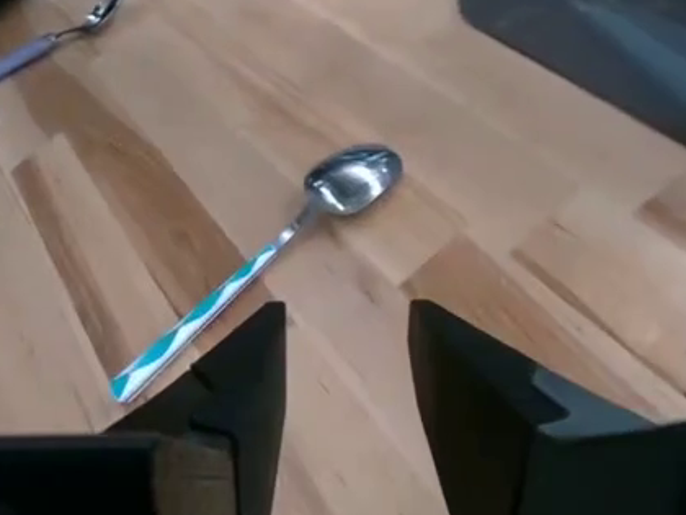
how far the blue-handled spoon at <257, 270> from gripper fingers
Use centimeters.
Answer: 15.0
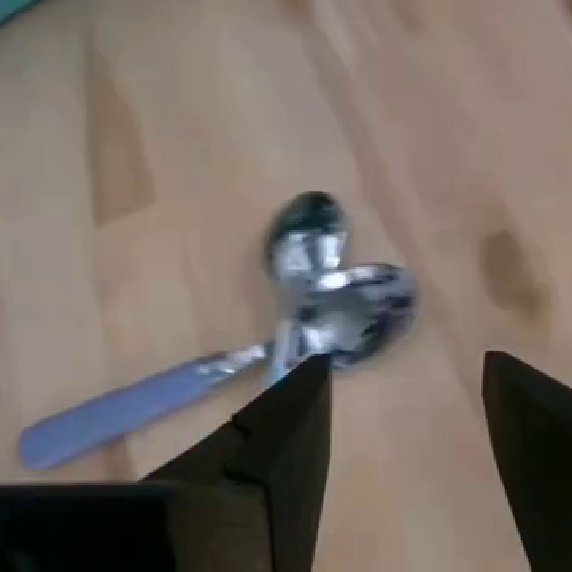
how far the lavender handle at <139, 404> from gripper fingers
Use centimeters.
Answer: 12.7
